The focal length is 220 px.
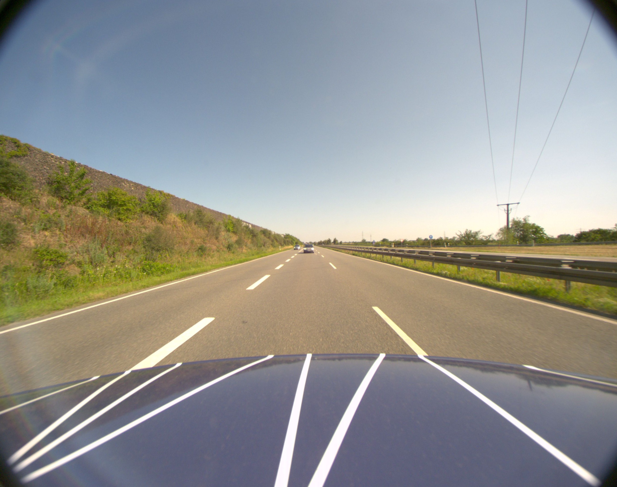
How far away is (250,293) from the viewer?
303 inches

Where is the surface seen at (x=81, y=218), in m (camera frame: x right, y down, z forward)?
(-11.45, -1.38, 10.88)

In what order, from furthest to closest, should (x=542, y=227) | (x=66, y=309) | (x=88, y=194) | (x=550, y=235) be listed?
(x=542, y=227) → (x=550, y=235) → (x=88, y=194) → (x=66, y=309)

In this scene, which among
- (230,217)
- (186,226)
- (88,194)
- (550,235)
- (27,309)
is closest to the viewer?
(27,309)

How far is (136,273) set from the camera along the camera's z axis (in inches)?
473

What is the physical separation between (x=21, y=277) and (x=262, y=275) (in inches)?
348

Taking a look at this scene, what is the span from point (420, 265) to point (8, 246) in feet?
63.0

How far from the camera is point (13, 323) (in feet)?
16.5

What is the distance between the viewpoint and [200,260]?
19.6 m

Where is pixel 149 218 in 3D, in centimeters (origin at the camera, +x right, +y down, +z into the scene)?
(-1322, -225, 1783)

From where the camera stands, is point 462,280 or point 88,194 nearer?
point 462,280

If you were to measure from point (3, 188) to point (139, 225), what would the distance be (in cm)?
689

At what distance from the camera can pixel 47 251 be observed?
9144 mm

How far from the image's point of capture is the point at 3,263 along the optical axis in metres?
7.75

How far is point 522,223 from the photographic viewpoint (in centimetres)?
5322

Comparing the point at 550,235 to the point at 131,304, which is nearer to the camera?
the point at 131,304

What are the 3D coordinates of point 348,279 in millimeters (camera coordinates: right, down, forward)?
(1763, 1508, 9768)

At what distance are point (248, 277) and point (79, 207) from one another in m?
11.4

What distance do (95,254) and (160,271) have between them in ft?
10.7

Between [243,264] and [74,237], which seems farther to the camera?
[243,264]

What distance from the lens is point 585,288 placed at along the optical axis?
482 centimetres

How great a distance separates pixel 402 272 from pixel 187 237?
64.6 feet

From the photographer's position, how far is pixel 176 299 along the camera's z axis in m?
7.20
